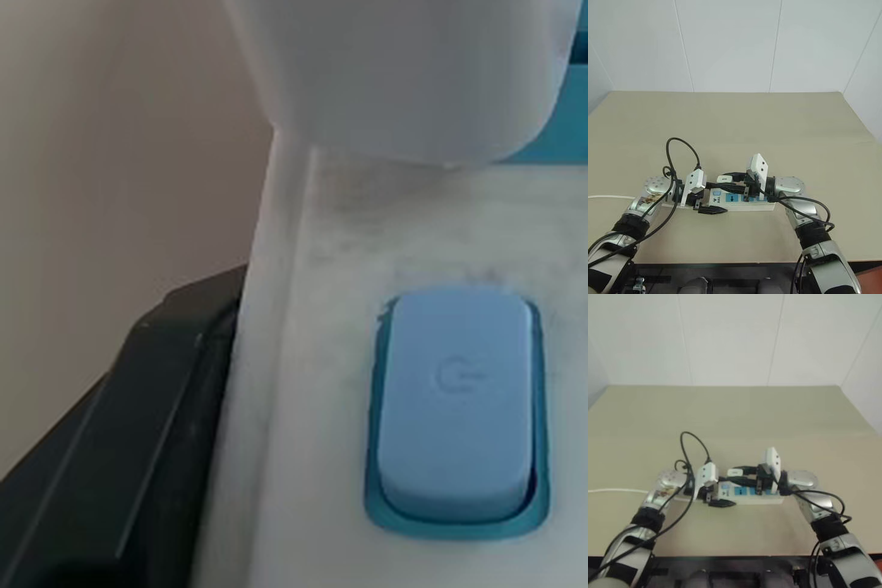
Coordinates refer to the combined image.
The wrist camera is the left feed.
Between the point at x=366, y=447 and the point at x=54, y=63, the one closer to the camera is the point at x=366, y=447.
The point at x=241, y=22 lies at roughly 7 centimeters from the camera.
When the point at x=524, y=452 and the point at x=586, y=63 are compared by camera distance, the farther is the point at x=586, y=63.
As far as I can tell, the point at x=257, y=383 is 8 centimeters from the camera.
The point at x=577, y=164 is at a depth of 8 centimeters.
